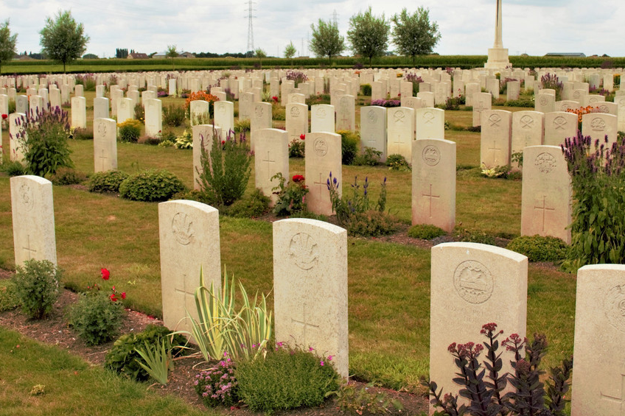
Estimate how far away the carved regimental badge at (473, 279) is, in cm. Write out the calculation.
Edge pixels: (473, 260), (473, 304)
Actual size: about 27.7 cm
Size in the image = 304 - 260 = 44 px
Focal length: about 640 px
Depth = focal length * actual size / size in the image = 640 * 27.7 / 44 = 402.9 cm
